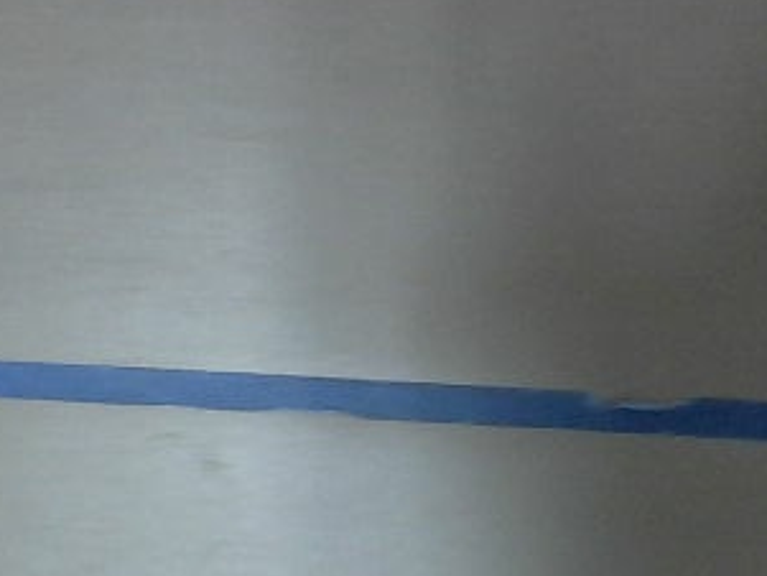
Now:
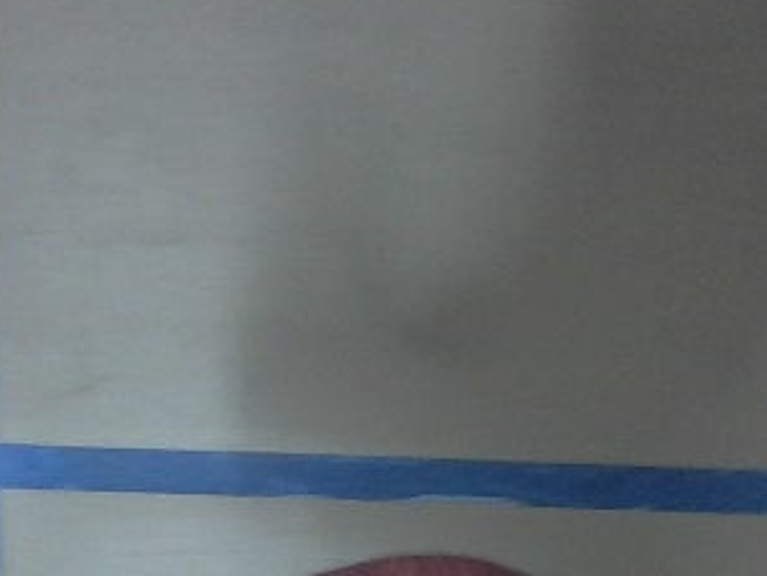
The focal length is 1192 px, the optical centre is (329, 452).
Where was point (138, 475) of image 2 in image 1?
[37, 385]
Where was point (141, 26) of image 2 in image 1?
[4, 5]
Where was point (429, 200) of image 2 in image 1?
[254, 148]
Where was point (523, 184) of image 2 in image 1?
[333, 133]
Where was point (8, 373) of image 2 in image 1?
out of view
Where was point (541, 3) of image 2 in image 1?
out of view
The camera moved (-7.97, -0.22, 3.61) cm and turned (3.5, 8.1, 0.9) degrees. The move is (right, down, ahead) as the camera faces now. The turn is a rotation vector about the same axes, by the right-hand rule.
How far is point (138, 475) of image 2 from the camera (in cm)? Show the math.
Same point in image 1: (37, 385)
Lens distortion: small
Without the rotation = (37, 385) rotated by (-3.5, -8.1, -0.9) degrees = (-149, 463)
Parallax in x = -149 - 138 = -287 px
Pixels from centre = -149 - 329 = -478 px
Depth = (focal length * move right - pixels from centre * move ahead) / parallax = (1192 * (-7.97) - (-478) * 3.61) / (-287) = (-9500.24 - (-1725.58)) / (-287) = -7774.66 / (-287) = 27.1 cm
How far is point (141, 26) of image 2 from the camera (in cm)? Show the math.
Same point in image 1: (4, 5)
Lens distortion: small
Without the rotation = (4, 5) rotated by (-3.5, -8.1, -0.9) degrees = (-183, 73)
Parallax in x = -183 - 141 = -324 px
Pixels from centre = -183 - 329 = -512 px
Depth = (focal length * move right - pixels from centre * move ahead) / parallax = (1192 * (-7.97) - (-512) * 3.61) / (-324) = (-9500.24 - (-1848.32)) / (-324) = -7651.92 / (-324) = 23.6 cm
